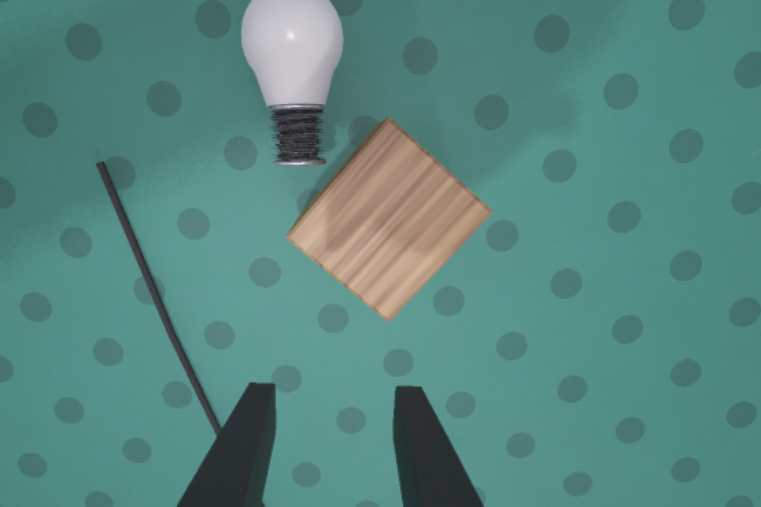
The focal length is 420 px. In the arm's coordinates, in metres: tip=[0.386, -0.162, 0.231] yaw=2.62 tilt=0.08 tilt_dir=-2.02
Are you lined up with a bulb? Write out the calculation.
Bulb: pixel (294, 63)
Where the gripper would land: (340, 255)
Offset right in the image ≈ -0.020 m
Offset up in the image ≈ 0.090 m
Image right, in the arm's axes = (cos(yaw), sin(yaw)) = (cos(2.62), sin(2.62)) = (-0.867, 0.498)
Image up, in the arm's axes = (-sin(yaw), cos(yaw)) = (-0.498, -0.867)
Move = offset right × image right + offset up × image up = -0.020 × (-0.867, 0.498) + 0.090 × (-0.498, -0.867) = (-0.027, -0.088) m
Goal = tip + move = (0.386, -0.162) + (-0.027, -0.088) = (0.359, -0.250) m
Length of the move = √((-0.027)² + (-0.088)²) = 0.092 m
Lined up (within 0.02 m)? 0.092 ≥ 0.02, so no
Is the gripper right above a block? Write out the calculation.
Block: pixel (388, 219)
Where the gripper would land: (340, 255)
Offset right in the image ≈ 0.018 m
Offset up in the image ≈ 0.030 m
Image right, in the arm's axes = (cos(yaw), sin(yaw)) = (cos(2.62), sin(2.62)) = (-0.867, 0.498)
Image up, in the arm's axes = (-sin(yaw), cos(yaw)) = (-0.498, -0.867)
Move = offset right × image right + offset up × image up = 0.018 × (-0.867, 0.498) + 0.030 × (-0.498, -0.867) = (-0.031, -0.017) m
Goal = tip + move = (0.386, -0.162) + (-0.031, -0.017) = (0.355, -0.179) m
Length of the move = √((-0.031)² + (-0.017)²) = 0.035 m
Lined up (within 0.02 m)? 0.035 ≥ 0.02, so no
